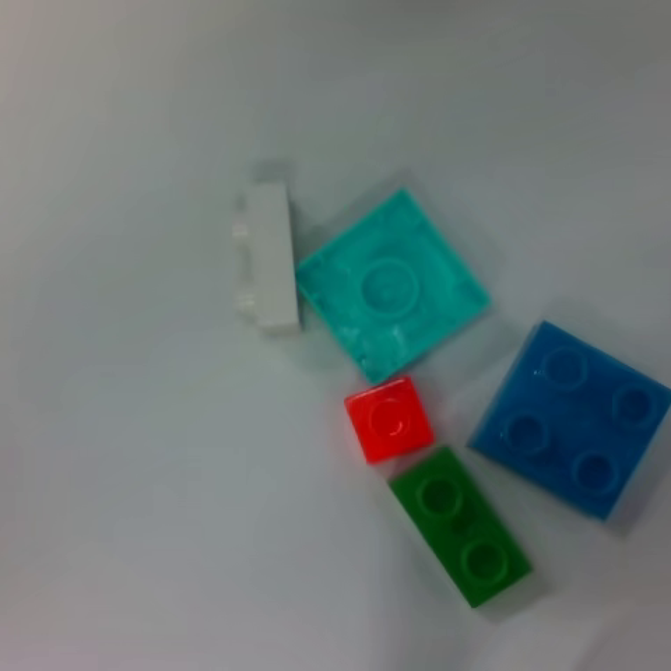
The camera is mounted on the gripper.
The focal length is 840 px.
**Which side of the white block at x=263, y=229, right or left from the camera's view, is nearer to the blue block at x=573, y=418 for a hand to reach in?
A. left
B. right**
B

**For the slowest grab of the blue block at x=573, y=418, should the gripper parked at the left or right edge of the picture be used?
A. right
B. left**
B

